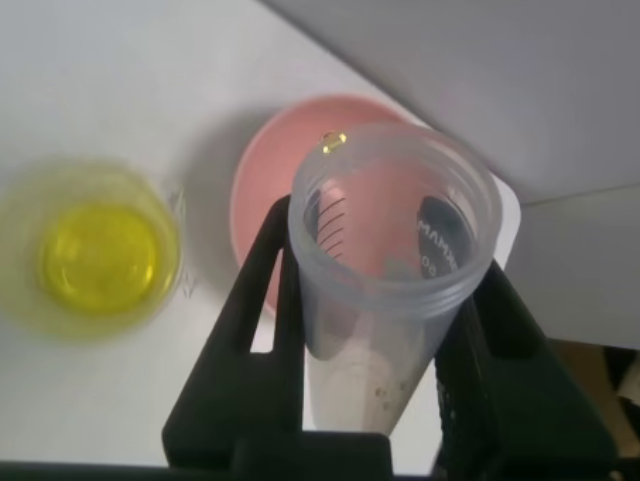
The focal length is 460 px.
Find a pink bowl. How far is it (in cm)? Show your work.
Location: (293, 132)
Opposite edges: (230, 212), (365, 97)
Apparent size = sqrt((365 - 230)^2 + (212 - 97)^2) = 177 px
Physical size: about 11.0 cm
Depth = focal length * physical size / apparent size = 460 * 11.0 / 177 = 28.6 cm
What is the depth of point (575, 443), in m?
0.064
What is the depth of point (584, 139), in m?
0.329
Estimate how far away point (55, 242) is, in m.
0.272
